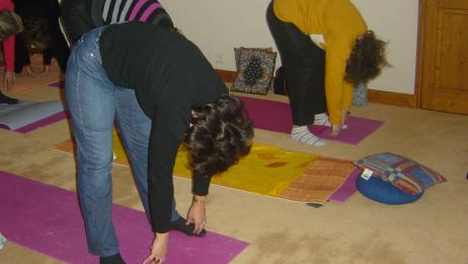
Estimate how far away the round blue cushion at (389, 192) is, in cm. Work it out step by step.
Edges: (356, 178), (417, 200)
Physical size ≈ 28.7 cm
Size in pixels = sqrt((417 - 356)^2 + (200 - 178)^2) = 65 px
Focal length ≈ 570 px
Depth = focal length * physical size / size in pixels = 570 * 28.7 / 65 = 251.7 cm
